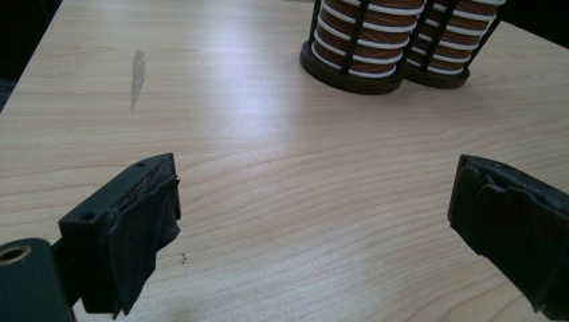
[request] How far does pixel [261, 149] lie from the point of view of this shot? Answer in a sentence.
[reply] Pixel [261, 149] sits about 19 cm away.
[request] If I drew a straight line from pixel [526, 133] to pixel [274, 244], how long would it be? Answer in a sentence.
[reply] They're about 27 cm apart.
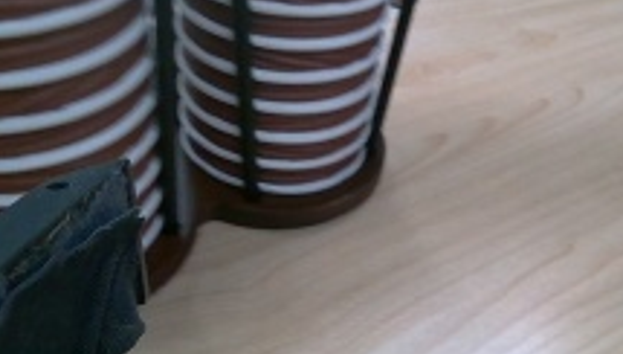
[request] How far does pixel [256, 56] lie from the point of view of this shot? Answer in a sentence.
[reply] Pixel [256, 56] sits about 23 cm away.
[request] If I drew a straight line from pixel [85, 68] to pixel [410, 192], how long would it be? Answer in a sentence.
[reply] They're about 16 cm apart.
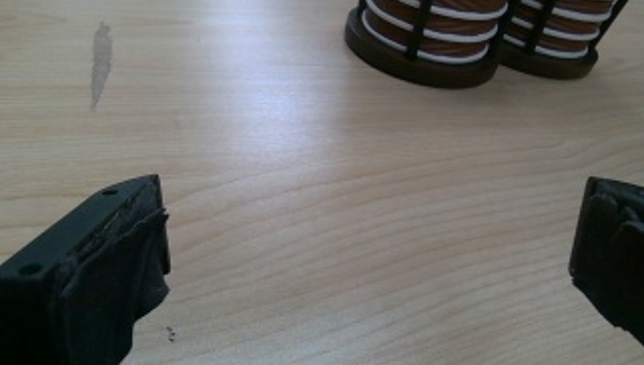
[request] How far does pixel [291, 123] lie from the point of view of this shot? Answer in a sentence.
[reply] Pixel [291, 123] sits about 22 cm away.
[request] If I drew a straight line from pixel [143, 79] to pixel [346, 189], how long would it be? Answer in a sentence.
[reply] They're about 12 cm apart.
